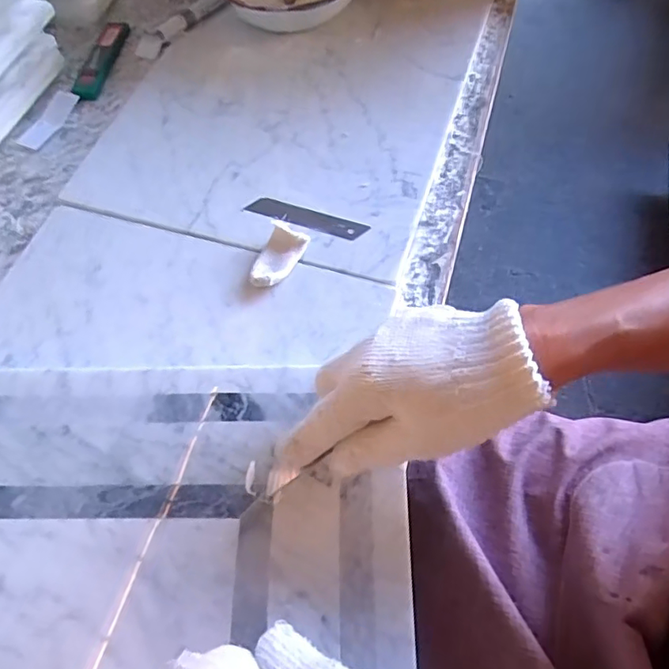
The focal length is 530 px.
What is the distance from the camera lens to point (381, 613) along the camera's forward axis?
0.971ft

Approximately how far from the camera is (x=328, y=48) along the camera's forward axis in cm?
53.6

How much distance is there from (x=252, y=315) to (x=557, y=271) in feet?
3.67

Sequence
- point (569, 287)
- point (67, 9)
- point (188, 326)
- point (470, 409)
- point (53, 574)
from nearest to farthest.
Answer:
point (470, 409) → point (53, 574) → point (188, 326) → point (67, 9) → point (569, 287)

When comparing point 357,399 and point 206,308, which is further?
point 206,308

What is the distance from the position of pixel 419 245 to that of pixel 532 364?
20.6 centimetres

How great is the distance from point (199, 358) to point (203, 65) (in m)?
0.33

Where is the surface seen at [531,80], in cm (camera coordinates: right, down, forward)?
(56.6, -73.3, 153.6)

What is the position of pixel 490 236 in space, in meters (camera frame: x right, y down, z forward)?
(0.403, -0.252, 1.376)

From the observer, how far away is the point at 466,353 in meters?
0.27

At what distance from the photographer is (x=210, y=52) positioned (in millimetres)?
546

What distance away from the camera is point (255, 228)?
0.44 meters

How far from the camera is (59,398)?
360mm

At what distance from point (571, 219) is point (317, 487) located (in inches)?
50.91

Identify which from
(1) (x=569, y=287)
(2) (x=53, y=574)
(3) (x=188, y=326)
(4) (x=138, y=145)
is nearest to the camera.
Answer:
(2) (x=53, y=574)

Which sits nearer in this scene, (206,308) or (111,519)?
(111,519)

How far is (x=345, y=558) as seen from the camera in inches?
12.15

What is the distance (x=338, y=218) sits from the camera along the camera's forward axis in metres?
0.44

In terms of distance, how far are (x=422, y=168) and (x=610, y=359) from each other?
26.3cm

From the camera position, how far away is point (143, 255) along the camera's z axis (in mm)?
432

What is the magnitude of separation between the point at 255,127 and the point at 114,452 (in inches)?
12.32

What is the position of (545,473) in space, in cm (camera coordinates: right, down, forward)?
(16.5, 10.9, 41.7)

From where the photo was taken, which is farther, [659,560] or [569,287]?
[569,287]
